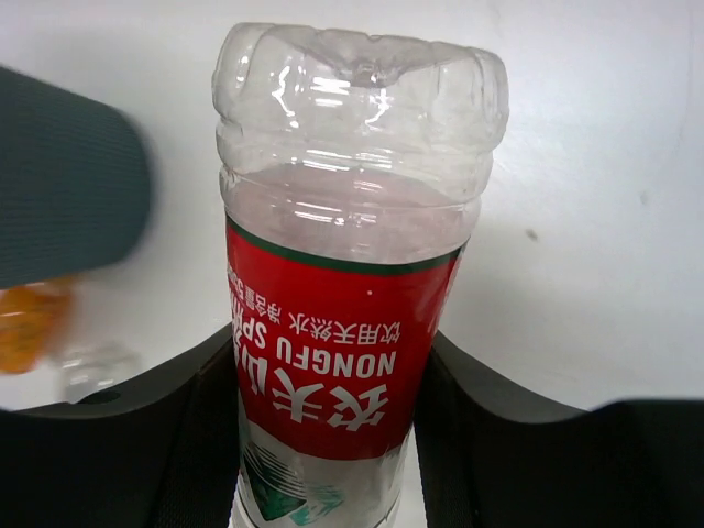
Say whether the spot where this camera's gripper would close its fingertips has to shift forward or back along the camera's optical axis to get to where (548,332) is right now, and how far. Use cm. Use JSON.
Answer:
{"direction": "forward", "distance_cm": 17.0}

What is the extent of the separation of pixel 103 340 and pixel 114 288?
2.42 inches

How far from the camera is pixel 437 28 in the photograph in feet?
1.074

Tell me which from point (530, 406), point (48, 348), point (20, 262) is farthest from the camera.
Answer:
point (48, 348)

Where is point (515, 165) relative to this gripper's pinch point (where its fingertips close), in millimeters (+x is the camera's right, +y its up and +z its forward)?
(127, 94, 168)

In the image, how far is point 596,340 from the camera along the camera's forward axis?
309mm

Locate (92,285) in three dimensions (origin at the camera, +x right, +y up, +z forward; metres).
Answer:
(-0.284, -0.016, 0.468)

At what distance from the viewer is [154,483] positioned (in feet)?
0.223

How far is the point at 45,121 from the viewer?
1.033 feet

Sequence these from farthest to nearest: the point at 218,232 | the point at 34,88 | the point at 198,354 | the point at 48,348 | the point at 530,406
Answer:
the point at 48,348
the point at 218,232
the point at 34,88
the point at 198,354
the point at 530,406

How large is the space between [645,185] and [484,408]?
297mm

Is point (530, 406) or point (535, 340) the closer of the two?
point (530, 406)

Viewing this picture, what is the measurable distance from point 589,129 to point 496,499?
0.307 metres

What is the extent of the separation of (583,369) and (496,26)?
0.259 m

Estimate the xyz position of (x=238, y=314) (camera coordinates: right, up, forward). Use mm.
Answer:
(-26, -10, 97)

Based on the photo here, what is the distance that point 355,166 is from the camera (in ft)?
0.289

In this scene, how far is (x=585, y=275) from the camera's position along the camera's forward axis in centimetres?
30.8

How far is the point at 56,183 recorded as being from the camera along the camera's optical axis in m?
0.317

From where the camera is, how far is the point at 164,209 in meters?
0.427

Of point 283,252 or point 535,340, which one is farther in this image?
point 535,340

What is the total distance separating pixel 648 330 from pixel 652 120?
143 mm

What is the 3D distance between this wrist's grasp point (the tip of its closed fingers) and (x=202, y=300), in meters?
0.305

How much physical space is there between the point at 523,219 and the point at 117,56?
1.384 ft

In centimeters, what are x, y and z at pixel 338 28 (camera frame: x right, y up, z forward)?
(-1.2, 19.9, 35.1)

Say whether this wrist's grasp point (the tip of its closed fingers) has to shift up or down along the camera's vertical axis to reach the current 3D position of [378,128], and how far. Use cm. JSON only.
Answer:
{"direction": "up", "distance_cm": 4.6}

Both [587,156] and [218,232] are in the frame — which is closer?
[587,156]

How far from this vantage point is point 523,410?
67 mm
